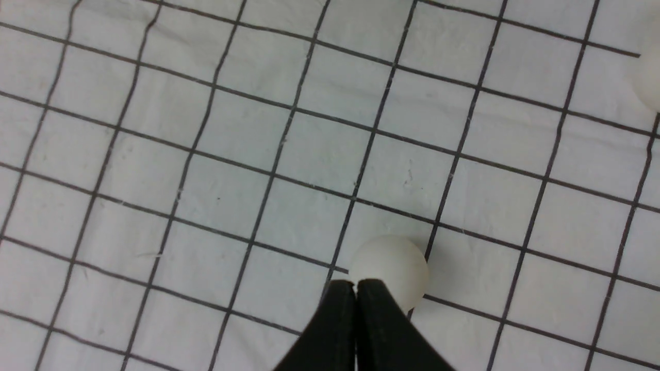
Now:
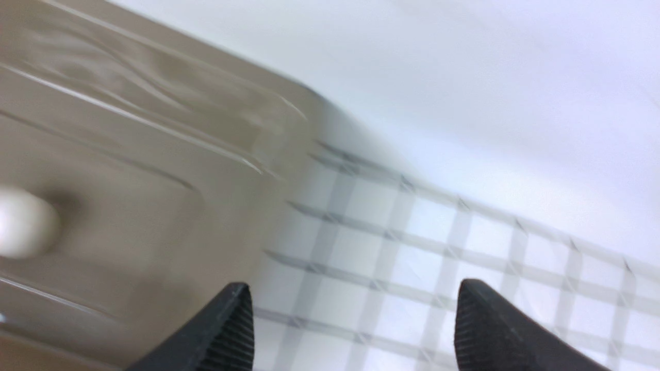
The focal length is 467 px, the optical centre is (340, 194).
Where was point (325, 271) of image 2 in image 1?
out of view
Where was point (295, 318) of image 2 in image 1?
out of view
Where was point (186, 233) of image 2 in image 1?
out of view
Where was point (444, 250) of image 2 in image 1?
out of view
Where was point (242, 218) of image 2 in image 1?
out of view
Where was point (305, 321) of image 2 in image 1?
out of view
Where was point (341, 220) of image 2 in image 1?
out of view
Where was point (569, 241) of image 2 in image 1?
out of view
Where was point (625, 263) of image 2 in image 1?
out of view
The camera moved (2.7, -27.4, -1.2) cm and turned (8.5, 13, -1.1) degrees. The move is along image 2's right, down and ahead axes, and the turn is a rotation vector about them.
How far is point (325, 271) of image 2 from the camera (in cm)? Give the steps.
In image 1: out of view, so can't triangulate
Depth by eye: about 33.5 cm
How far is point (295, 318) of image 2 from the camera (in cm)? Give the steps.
In image 1: out of view, so can't triangulate
Depth by eye: about 32.5 cm
